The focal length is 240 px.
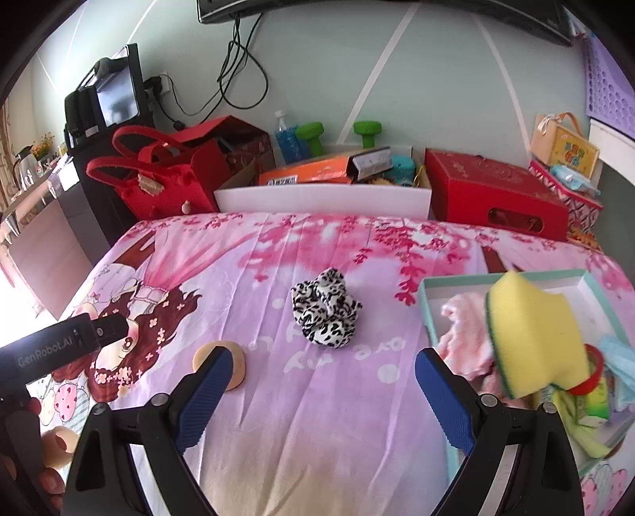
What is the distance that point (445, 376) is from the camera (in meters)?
0.082

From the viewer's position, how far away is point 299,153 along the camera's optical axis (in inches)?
23.22

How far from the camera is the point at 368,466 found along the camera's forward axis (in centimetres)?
13.4

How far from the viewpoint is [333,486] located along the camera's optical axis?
0.413 ft

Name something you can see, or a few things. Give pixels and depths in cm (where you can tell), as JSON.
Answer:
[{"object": "pink cloth", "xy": [462, 337], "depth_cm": 14.4}, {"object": "yellow sponge", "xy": [536, 334]}, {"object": "red tote bag", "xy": [159, 175], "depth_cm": 35.5}, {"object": "blue face mask", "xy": [619, 361]}, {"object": "table", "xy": [318, 397], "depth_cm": 18.0}, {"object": "teal-rimmed tray", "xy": [427, 314], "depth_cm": 19.9}]

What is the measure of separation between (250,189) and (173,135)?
30.7 centimetres

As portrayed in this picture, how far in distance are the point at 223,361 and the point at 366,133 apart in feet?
1.965

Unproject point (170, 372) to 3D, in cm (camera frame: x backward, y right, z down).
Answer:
(-19.7, -15.0, 9.2)

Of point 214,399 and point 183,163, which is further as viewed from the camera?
point 183,163

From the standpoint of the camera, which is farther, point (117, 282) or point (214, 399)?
point (117, 282)

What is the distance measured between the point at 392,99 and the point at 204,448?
29.30 inches

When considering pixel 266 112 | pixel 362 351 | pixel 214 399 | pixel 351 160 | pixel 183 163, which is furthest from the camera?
pixel 266 112

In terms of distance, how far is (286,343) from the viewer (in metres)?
0.221

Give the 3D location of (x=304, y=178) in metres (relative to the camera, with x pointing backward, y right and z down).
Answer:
(-0.409, -0.031, -0.182)

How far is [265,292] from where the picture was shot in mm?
269

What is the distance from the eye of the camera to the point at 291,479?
0.430 ft

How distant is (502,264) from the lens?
26.2 cm

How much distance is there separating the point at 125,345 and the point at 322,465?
0.260m
